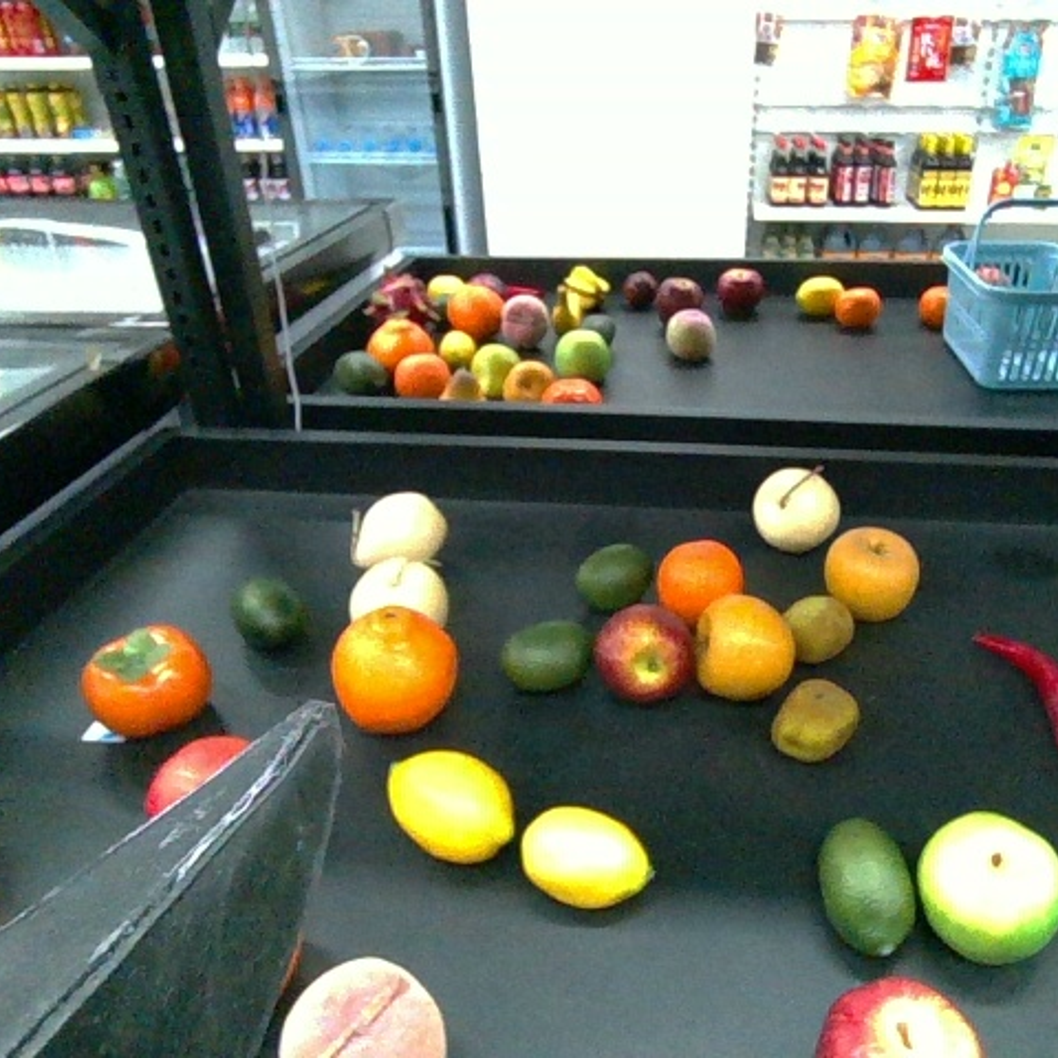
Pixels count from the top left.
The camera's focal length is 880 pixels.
The depth of the round orange located at 391,660 is sixty-six centimetres.
The lemon located at 450,803 lies at roughly fifty-seven centimetres from the camera.
The real-world width of the lemon located at 450,803 is close to eight centimetres.
To fit around the round orange located at 391,660, the fingers should spread ten centimetres.
